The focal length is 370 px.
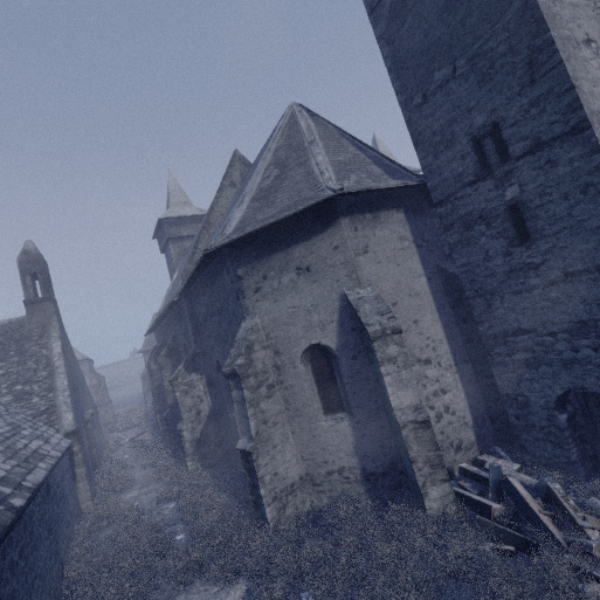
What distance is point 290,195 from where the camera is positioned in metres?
9.79

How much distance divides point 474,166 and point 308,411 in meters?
6.89

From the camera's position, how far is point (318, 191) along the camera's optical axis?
931cm

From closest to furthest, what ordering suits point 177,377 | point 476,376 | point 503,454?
point 503,454 < point 476,376 < point 177,377

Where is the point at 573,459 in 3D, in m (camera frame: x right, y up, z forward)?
(5.50, -3.21, 8.07)

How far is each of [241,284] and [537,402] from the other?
740 cm

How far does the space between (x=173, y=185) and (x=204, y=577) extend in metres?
28.7

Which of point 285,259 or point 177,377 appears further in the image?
point 177,377

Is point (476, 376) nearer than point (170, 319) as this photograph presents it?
Yes

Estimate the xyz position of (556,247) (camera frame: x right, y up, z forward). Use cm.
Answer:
(478, 100, 739)

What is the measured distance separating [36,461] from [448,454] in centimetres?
1023

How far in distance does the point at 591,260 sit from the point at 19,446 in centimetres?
1385

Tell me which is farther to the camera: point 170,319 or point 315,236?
point 170,319

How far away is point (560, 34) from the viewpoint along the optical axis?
268 inches

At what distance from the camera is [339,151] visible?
1059 centimetres

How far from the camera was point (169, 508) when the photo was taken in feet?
39.9

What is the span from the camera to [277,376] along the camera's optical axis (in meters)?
9.97

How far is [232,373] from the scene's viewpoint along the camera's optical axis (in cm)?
924

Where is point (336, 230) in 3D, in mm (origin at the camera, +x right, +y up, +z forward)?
(849, 1693, 9167)

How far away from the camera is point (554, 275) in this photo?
24.7 ft

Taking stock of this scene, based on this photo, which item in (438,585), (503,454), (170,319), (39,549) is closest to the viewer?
(438,585)

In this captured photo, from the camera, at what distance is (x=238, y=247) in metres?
10.2

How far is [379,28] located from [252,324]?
829cm
